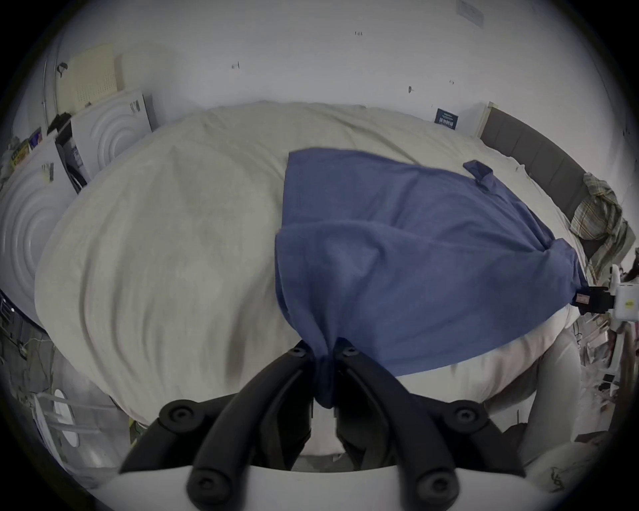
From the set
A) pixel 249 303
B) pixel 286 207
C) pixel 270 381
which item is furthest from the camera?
pixel 286 207

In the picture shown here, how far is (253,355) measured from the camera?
12.2cm

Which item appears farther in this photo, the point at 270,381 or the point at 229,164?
the point at 229,164

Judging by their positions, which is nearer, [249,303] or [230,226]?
[249,303]

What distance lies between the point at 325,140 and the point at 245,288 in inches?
13.37

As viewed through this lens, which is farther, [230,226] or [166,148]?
[166,148]

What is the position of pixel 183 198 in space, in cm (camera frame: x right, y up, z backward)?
(-19.3, 8.1, -21.5)

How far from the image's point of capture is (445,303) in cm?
16.2

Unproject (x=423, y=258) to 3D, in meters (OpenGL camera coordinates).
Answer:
(0.115, -0.003, -0.191)

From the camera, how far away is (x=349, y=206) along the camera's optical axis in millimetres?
225

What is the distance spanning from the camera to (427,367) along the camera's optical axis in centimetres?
12.9

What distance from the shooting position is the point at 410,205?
9.48 inches

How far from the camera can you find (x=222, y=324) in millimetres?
130

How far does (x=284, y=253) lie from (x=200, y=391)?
0.140 metres

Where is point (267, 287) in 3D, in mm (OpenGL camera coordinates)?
(-43, -26, -153)

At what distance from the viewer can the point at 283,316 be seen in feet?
0.461

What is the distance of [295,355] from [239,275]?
0.096 metres

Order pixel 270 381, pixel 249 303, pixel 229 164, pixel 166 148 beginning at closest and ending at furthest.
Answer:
pixel 270 381 → pixel 249 303 → pixel 229 164 → pixel 166 148

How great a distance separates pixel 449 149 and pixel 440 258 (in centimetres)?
52.4

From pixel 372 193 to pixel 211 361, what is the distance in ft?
0.855

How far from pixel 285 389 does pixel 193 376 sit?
0.339 feet

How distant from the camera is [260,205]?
0.692 feet

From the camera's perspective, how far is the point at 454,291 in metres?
0.172
